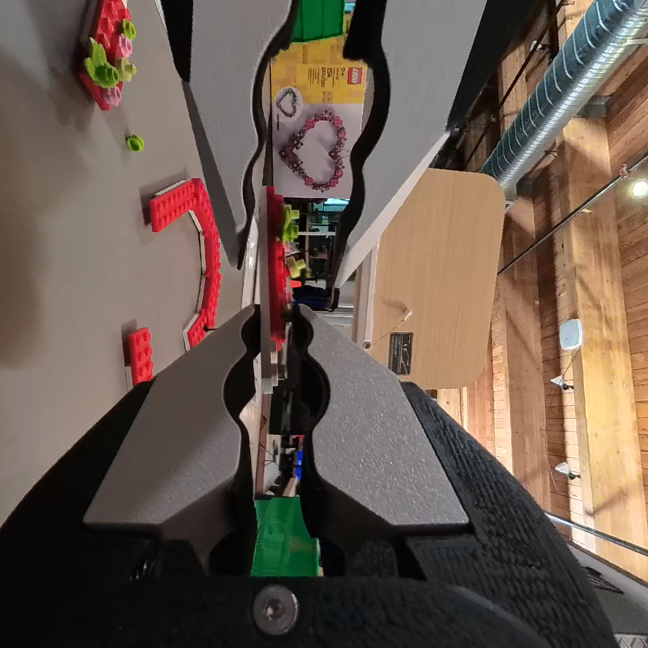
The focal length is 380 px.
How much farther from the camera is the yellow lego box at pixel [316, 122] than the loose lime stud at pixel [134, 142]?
Roughly 441 mm.

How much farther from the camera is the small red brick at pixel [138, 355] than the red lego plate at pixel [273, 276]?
Roughly 45 mm.

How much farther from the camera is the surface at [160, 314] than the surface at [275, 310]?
Roughly 88 mm.

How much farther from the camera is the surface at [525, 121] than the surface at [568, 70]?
Roughly 602 mm.

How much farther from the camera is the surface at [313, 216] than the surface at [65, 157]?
Roughly 4336 mm.

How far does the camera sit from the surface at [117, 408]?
Roughly 82 mm.

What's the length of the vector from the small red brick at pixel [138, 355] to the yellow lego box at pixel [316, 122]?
About 549 mm.

